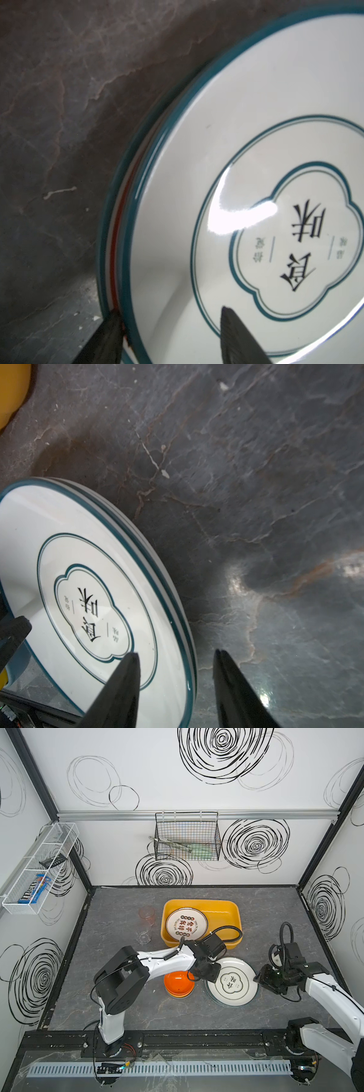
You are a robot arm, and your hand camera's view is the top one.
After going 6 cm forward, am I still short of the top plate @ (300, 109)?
No

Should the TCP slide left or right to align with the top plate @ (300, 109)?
Easy: right.

